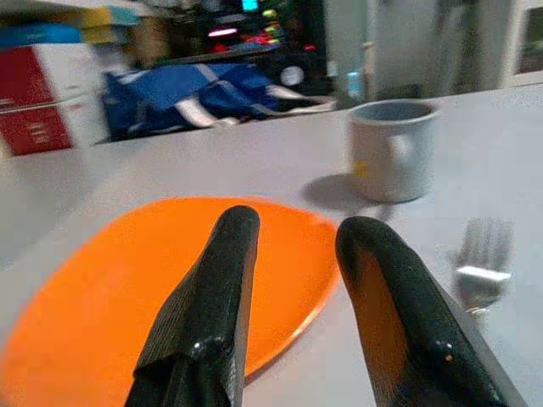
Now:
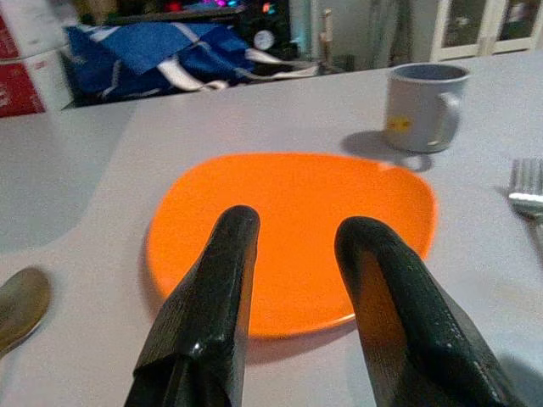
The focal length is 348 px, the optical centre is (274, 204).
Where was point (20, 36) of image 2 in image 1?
[57, 83]
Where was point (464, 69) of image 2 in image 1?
[433, 106]
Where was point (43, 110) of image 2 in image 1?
[72, 146]
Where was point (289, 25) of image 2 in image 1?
[325, 59]
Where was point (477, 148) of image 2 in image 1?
[454, 199]
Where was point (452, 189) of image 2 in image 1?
hidden
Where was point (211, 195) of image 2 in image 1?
[133, 241]
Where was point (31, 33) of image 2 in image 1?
[69, 80]
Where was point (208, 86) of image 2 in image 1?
[219, 122]
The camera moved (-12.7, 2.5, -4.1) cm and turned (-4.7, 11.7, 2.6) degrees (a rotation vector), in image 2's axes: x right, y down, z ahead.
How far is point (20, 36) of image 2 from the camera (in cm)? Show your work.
Match in image 1: (57, 83)
Lens distortion: small
Without the rotation = (57, 83) rotated by (4.7, -11.7, -2.6) degrees = (-77, 39)
Shift in x = -77 - 20 = -97 px
Pixels from centre = -77 - 274 = -351 px
Depth = (focal length × move right - pixels from centre × move ahead) / shift = (348 × (-12.7) - (-351) × (-4.1)) / (-97) = (-4419.6 - 1439.1) / (-97) = -5858.7 / (-97) = 60.4 cm
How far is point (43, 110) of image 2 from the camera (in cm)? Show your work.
Match in image 1: (72, 146)
Lens distortion: small
Without the rotation = (72, 146) rotated by (4.7, -11.7, -2.6) degrees = (-46, 117)
Shift in x = -46 - 43 = -89 px
Pixels from centre = -46 - 274 = -320 px
Depth = (focal length × move right - pixels from centre × move ahead) / shift = (348 × (-12.7) - (-320) × (-4.1)) / (-89) = (-4419.6 - 1312) / (-89) = -5731.6 / (-89) = 64.4 cm
